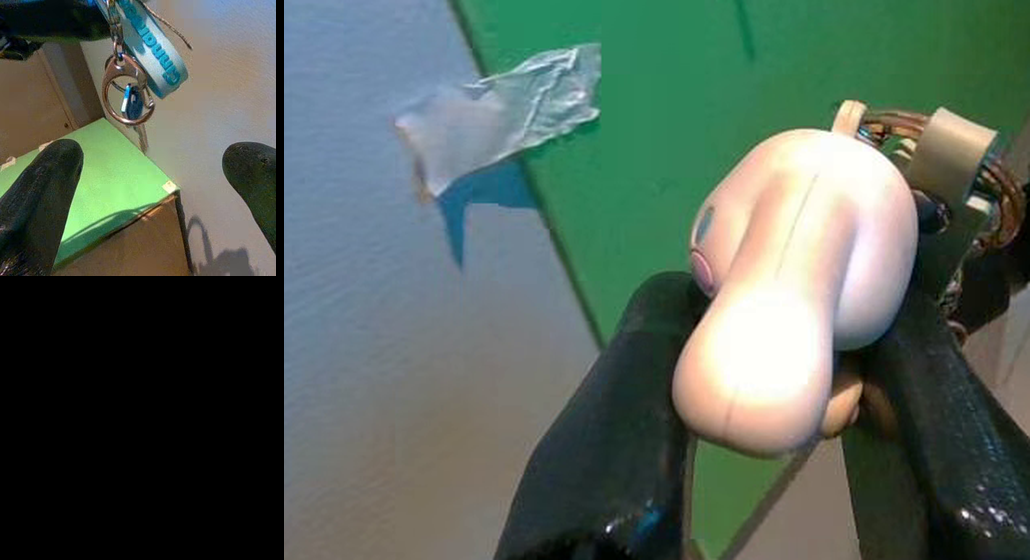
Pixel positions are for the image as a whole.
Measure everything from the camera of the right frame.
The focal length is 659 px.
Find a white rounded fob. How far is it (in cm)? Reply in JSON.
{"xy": [793, 283], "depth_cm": 6.8}
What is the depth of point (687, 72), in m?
0.24
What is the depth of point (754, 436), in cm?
6.3
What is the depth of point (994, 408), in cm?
6.8
